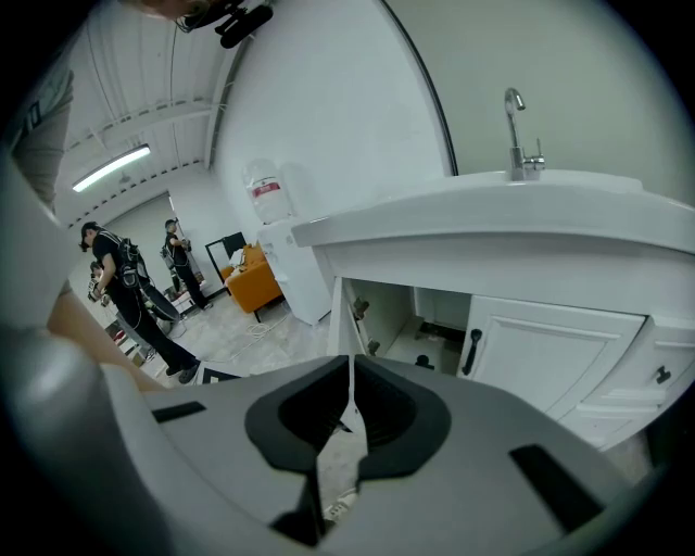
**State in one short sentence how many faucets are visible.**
There is one faucet visible.

**Which of these is closer to the viewer: the orange chair seen at (252, 273) or the open cabinet seen at (396, 320)?**
The open cabinet is in front.

**Point (362, 295): less than 100 cm from camera? True or false?**
True.

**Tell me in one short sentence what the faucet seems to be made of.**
The faucet seems to be made of shiny chrome-plated metal.

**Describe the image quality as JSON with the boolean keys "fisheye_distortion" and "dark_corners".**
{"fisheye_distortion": true, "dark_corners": true}

**Find which of point (319, 285) and point (308, 193) lies farther from the camera.**
Point (319, 285) is the more distant one.

